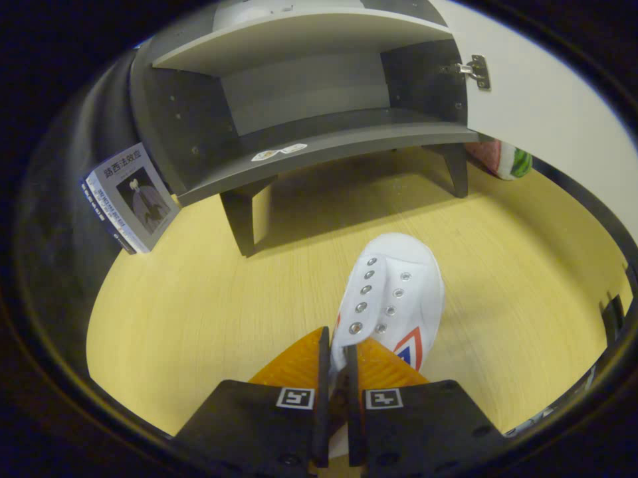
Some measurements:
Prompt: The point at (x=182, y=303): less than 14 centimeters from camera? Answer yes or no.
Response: No.

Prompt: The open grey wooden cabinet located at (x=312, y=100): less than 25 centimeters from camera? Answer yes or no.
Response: No.

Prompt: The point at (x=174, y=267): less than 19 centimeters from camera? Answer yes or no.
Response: No.

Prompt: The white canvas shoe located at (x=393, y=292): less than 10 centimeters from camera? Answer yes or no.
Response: No.

